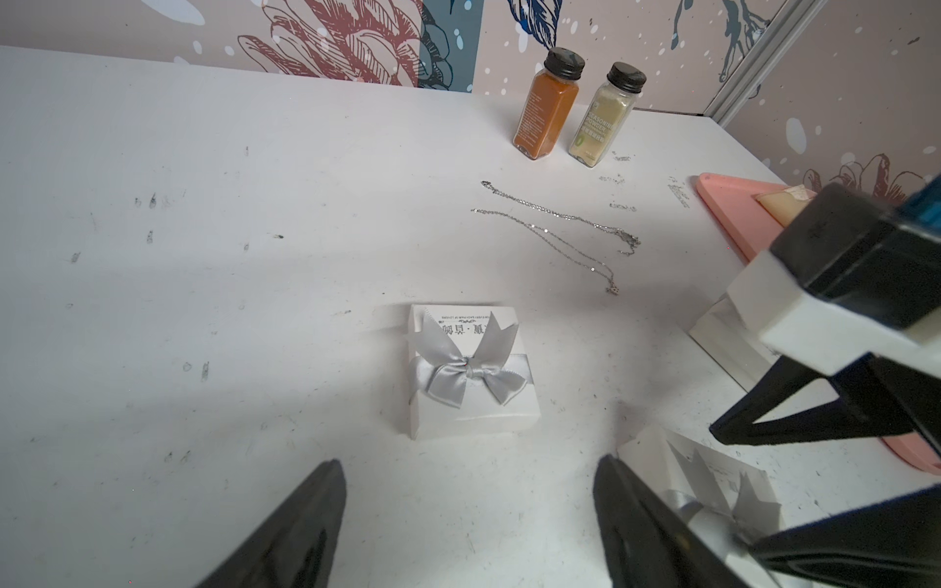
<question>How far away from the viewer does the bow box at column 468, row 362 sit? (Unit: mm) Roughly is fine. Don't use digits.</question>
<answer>One hundred ninety-nine millimetres</answer>
